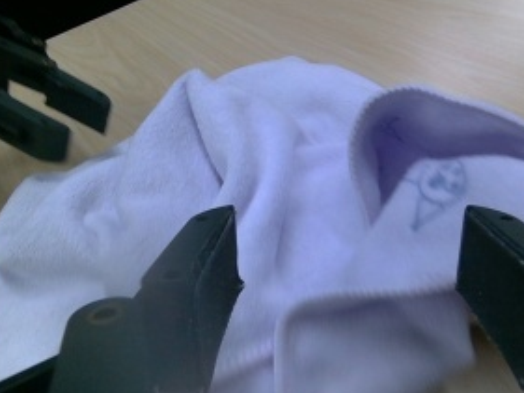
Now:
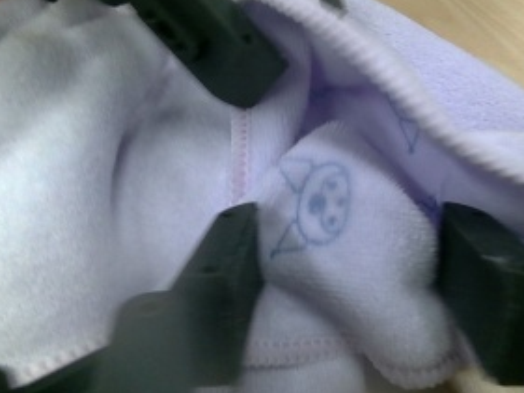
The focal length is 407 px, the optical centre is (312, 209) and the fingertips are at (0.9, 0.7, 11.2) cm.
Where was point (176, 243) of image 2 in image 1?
[2, 371]
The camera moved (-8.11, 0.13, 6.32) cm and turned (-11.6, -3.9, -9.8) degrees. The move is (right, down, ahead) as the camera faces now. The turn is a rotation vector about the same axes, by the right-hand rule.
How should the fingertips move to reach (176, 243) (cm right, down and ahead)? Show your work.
Same point in image 1: (2, 371)
Lens distortion: small
With the camera's turn undone = (2, 371) rotated by (11.6, 3.9, 9.8) degrees = (42, 230)
Disparity in x = 42 - 176 = -134 px
Pixels from centre = 42 - 312 = -270 px
Depth = (focal length · move right - pixels from centre · move ahead) / disparity = (407 · (-8.11) - (-270) · 6.32) / (-134) = (-3300.77 - (-1706.4)) / (-134) = -1594.37 / (-134) = 11.9 cm
Right of the camera = (x - centre x) · depth / focal length = (176 - 312) · 11.9 / 407 = -4.0 cm
Down from the camera = (y - centre y) · depth / focal length = (243 - 209) · 11.9 / 407 = 1.0 cm
Offset = (right, down, depth) - fingertips = (-4.0, 1.0, 11.9) - (0.9, 0.7, 11.2) = (-4.9, 0.3, 0.7) cm
Would the fingertips close on that exact spot? maybe
